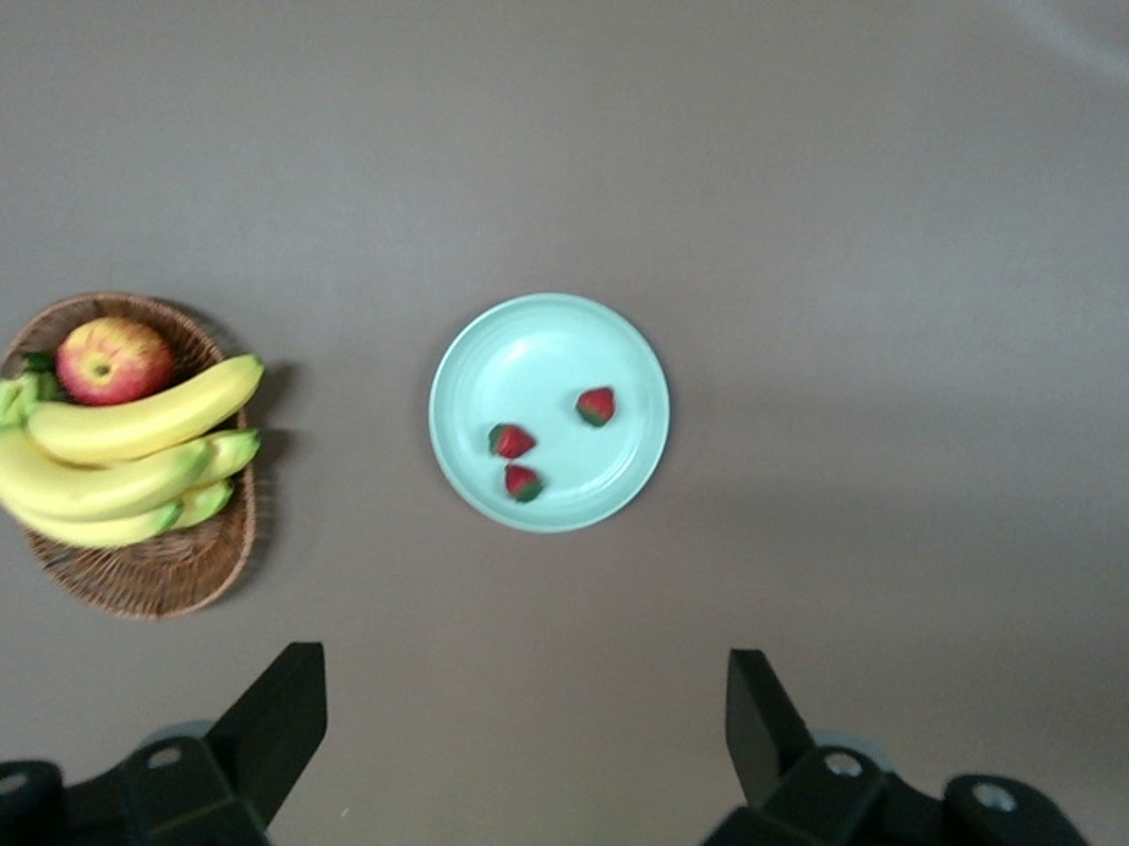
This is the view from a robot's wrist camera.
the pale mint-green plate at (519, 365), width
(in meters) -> Around 0.201 meters.
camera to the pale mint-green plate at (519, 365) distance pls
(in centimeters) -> Around 58.6 centimeters.
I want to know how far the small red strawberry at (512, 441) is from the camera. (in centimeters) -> Around 57.6 centimeters.
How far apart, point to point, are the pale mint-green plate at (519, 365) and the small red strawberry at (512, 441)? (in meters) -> Around 0.066 meters.
